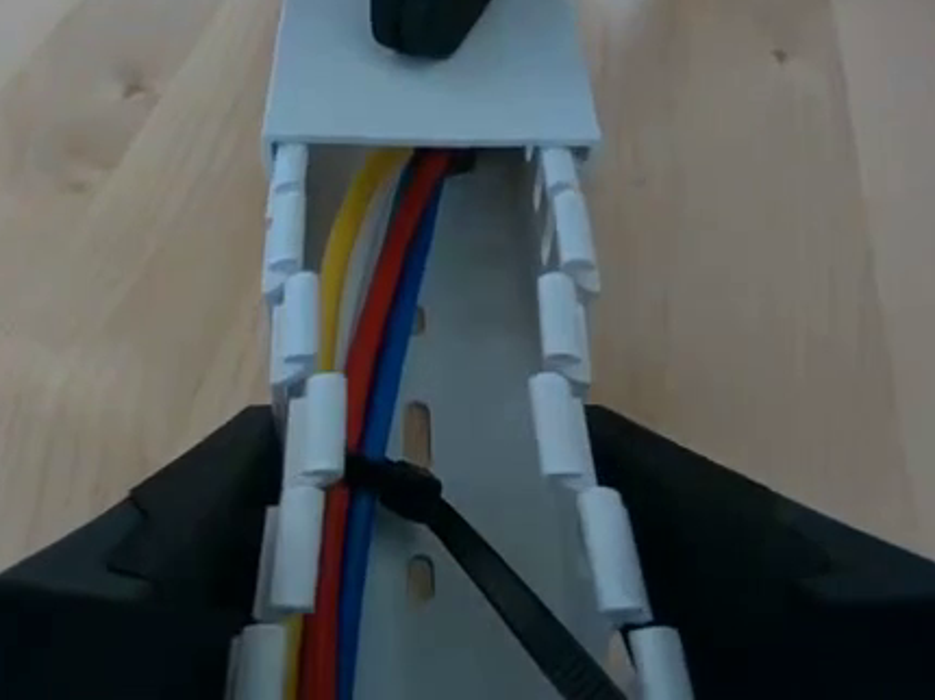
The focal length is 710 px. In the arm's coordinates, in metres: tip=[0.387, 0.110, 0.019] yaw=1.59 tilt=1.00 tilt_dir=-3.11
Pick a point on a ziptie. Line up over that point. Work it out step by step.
Ziptie: at (418, 505)
Spot straight below the gripper: (432, 464)
Gap right in the image ≈ -0.003 m
Gap up in the image ≈ -0.007 m
Image right, in the arm's axes = (cos(yaw), sin(yaw)) = (cos(1.59), sin(1.59)) = (-0.019, 1.000)
Image up, in the arm's axes = (-sin(yaw), cos(yaw)) = (-1.000, -0.019)
Move = gap right · image right + gap up · image up = -0.003 · (-0.019, 1.000) + (-0.007) · (-1.000, -0.019) = (0.007, -0.003) m
Goal = tip + move = (0.387, 0.110) + (0.007, -0.003) = (0.394, 0.107) m
Length of the move = √(0.007² + (-0.003)²) = 0.008 m
Lined up before the move (within 0.02 m)? 0.008 < 0.02, so yes
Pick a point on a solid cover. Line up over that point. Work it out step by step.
Solid cover: at (429, 79)
Spot straight below the gripper: (432, 464)
Gap right in the image ≈ -0.001 m
Gap up in the image ≈ 0.043 m
Image right, in the arm's axes = (cos(yaw), sin(yaw)) = (cos(1.59), sin(1.59)) = (-0.019, 1.000)
Image up, in the arm's axes = (-sin(yaw), cos(yaw)) = (-1.000, -0.019)
Move = gap right · image right + gap up · image up = -0.001 · (-0.019, 1.000) + 0.043 · (-1.000, -0.019) = (-0.043, -0.002) m
Goal = tip + move = (0.387, 0.110) + (-0.043, -0.002) = (0.344, 0.108) m
Length of the move = √((-0.043)² + (-0.002)²) = 0.043 m
Lined up before the move (within 0.02 m)? 0.043 ≥ 0.02, so no
